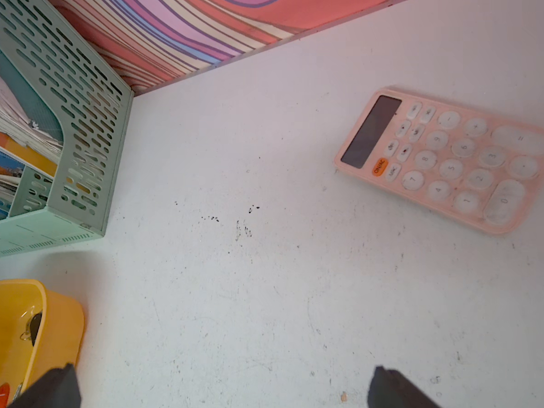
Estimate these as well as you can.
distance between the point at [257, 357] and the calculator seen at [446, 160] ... 9 in
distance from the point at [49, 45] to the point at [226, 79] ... 9 in
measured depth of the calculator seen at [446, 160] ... 11 in
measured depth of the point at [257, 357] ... 11 in
